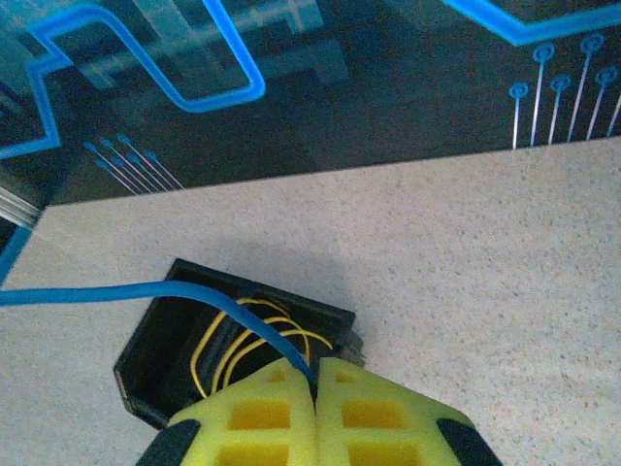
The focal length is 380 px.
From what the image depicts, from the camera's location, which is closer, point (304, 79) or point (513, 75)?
point (513, 75)

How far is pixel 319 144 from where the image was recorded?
0.500m

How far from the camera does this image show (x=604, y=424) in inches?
11.79

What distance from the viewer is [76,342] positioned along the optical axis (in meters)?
0.564

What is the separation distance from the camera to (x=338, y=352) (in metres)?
0.327

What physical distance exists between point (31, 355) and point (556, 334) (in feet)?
2.333

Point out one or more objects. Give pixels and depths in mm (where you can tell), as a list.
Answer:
- blue cable (146, 288)
- bin (141, 374): 435 mm

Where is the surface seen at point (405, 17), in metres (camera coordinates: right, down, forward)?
(0.084, -0.198, 0.340)

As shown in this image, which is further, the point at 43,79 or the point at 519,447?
the point at 43,79

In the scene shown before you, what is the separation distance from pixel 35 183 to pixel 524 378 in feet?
2.783

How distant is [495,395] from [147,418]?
0.360 m

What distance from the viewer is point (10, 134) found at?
594mm

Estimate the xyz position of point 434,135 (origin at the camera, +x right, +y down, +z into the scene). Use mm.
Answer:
(147, -122, 454)

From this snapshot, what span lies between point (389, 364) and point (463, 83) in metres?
0.297

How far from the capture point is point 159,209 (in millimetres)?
646

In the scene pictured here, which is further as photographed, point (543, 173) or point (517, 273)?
point (543, 173)

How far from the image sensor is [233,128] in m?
0.501

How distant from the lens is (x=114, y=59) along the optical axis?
0.435 metres
